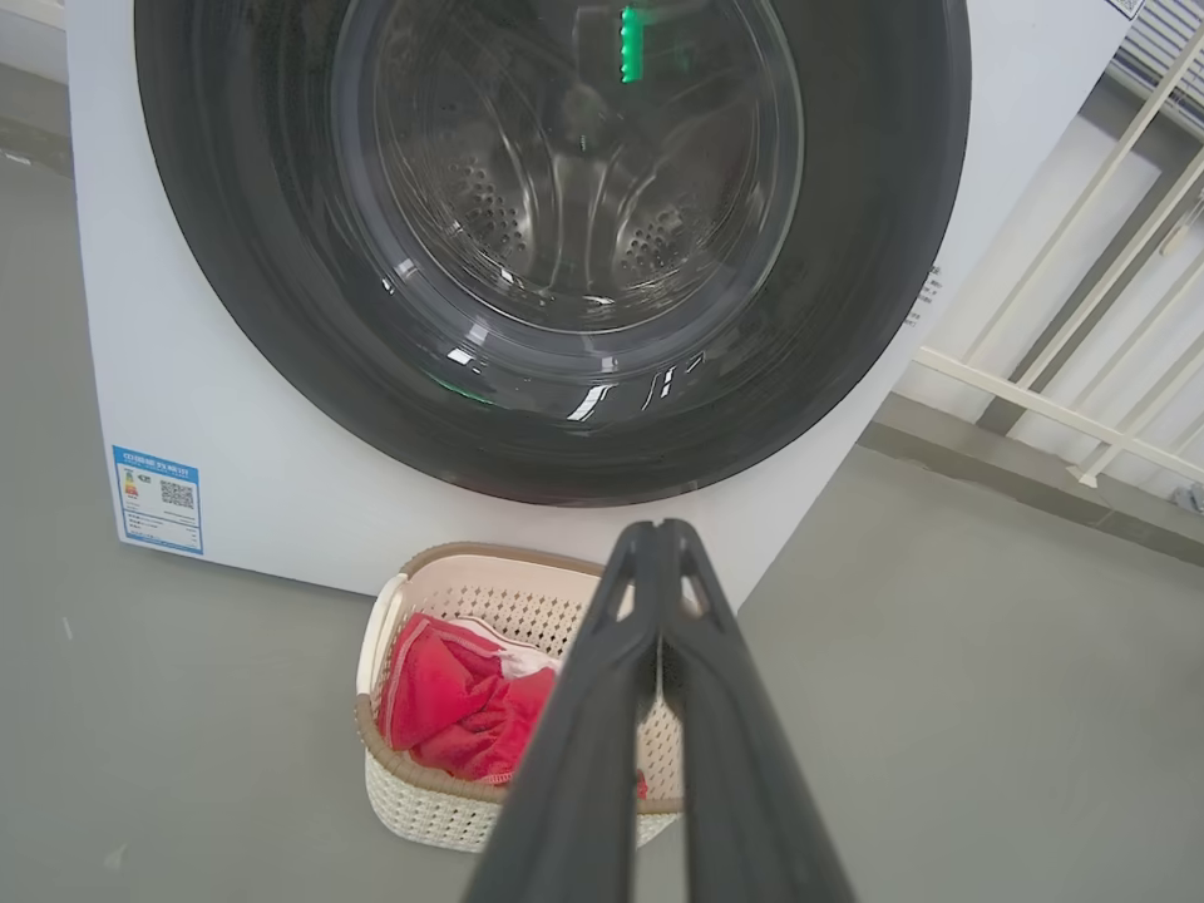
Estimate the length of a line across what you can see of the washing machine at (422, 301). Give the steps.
True span ≈ 64.1 cm
Endpoints: (87, 301), (951, 301)
Span in the image = 951 - 87 = 864 px
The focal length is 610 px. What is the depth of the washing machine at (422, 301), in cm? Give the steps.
Depth = focal length * true span / span in the image = 610 * 64.1 / 864 = 45.3 cm
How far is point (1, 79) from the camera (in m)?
1.03
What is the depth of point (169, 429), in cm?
48.7
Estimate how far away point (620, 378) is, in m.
0.50
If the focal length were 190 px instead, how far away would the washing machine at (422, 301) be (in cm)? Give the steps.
Depth = focal length * true span / span in the image = 190 * 64.1 / 864 = 14.1 cm
